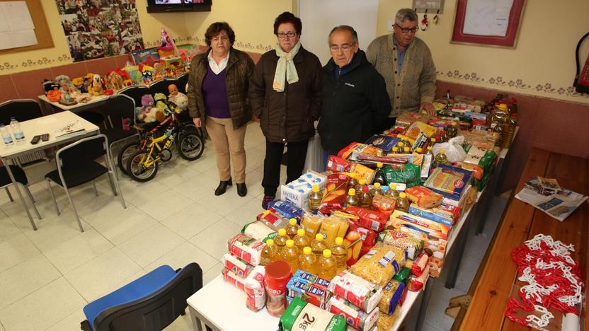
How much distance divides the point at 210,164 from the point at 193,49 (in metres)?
2.33

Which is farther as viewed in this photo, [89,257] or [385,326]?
[89,257]

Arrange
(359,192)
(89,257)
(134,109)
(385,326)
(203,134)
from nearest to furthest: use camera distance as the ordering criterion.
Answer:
(385,326) < (359,192) < (89,257) < (134,109) < (203,134)

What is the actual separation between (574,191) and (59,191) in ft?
15.9

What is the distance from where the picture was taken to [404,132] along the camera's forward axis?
8.67 feet

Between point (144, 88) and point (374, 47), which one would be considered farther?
point (144, 88)

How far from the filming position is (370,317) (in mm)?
1253

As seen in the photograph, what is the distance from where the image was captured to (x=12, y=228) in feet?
10.7

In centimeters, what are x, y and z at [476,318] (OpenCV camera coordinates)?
(91, 77, 172)

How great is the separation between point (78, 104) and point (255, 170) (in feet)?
7.21

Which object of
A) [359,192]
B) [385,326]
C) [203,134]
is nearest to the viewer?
[385,326]

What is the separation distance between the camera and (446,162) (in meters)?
2.30

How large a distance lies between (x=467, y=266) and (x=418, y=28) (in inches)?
91.0

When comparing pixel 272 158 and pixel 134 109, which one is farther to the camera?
pixel 134 109

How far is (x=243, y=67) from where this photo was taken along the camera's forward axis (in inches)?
121

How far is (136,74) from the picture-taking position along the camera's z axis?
4.66 meters

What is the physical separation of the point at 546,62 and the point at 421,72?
1089 mm

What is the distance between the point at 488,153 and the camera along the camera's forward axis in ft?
7.82

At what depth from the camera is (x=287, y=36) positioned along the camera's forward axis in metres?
2.63

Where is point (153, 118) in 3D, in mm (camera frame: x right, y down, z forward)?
(-1703, -569, 4220)

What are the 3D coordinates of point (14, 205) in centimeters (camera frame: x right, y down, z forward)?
(-284, 40, 357)

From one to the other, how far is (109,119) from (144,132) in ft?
2.64

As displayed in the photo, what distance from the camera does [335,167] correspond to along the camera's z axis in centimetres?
221
